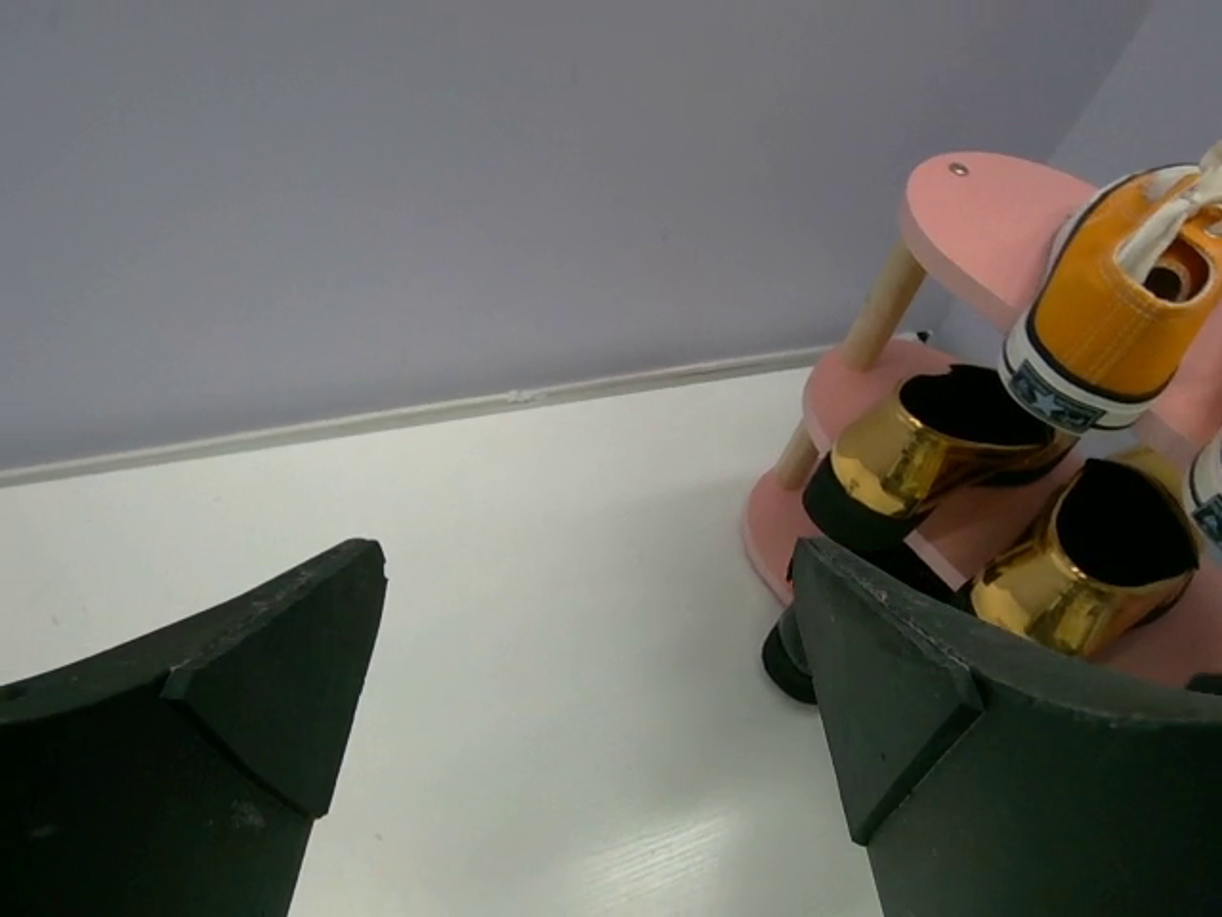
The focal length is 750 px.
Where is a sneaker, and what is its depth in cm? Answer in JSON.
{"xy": [1131, 291], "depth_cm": 28.1}
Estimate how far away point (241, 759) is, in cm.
9.2
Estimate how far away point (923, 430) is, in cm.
40.8
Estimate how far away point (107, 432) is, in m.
0.641
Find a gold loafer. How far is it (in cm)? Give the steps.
Position in the image: (951, 430)
Edges: (900, 387), (949, 491)
Size in pixels = √((949 - 900)² + (491 - 387)²) = 115 px
True size ≈ 7.1 cm
Depth = focal length · true size / size in pixels = 750 · 7.1 / 115 = 46.3 cm
